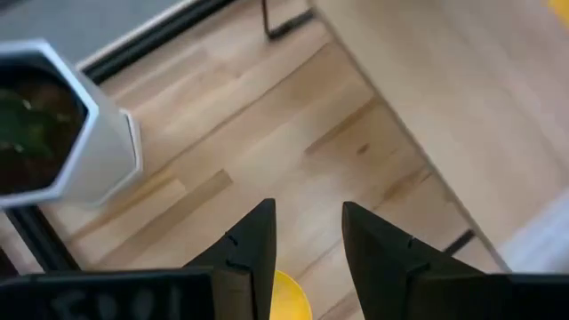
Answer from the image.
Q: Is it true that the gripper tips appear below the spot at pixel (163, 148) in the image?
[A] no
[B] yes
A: [B] yes
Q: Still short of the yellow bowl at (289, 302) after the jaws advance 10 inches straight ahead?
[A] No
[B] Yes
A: [A] No
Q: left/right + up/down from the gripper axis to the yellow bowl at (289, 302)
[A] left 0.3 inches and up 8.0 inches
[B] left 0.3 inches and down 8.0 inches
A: [B] left 0.3 inches and down 8.0 inches
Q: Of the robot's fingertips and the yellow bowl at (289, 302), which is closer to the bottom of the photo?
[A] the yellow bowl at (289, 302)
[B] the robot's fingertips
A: [A] the yellow bowl at (289, 302)
